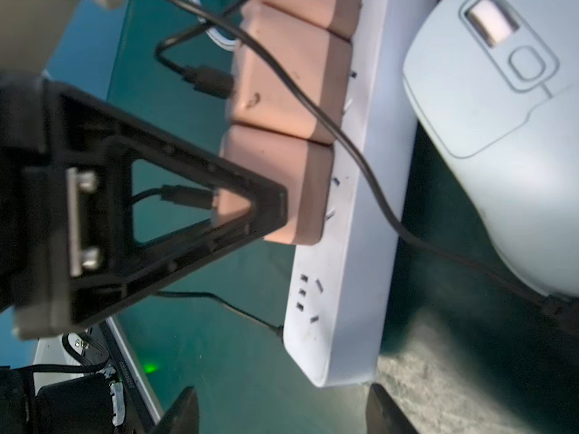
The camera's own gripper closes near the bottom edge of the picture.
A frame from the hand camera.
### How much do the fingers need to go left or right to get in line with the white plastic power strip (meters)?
Right by 0.025m

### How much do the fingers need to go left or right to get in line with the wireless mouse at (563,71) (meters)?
Right by 0.074m

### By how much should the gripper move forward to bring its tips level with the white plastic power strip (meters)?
0.040m

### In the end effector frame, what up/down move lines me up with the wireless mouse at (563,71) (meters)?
Up by 0.088m

